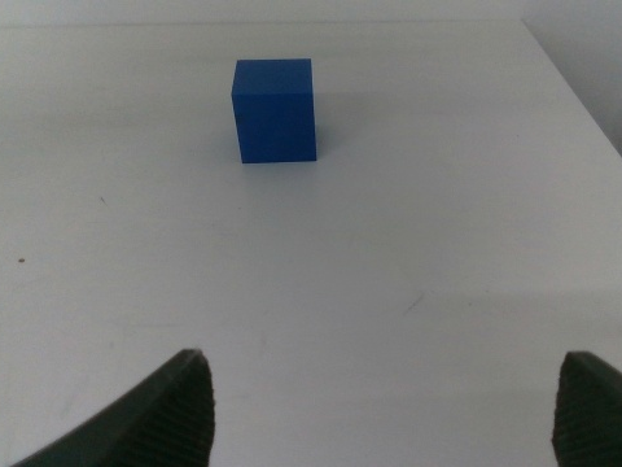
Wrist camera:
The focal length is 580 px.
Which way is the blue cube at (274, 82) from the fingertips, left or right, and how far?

Left by 6.0 centimeters.

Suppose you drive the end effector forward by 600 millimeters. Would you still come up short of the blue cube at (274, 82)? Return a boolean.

False

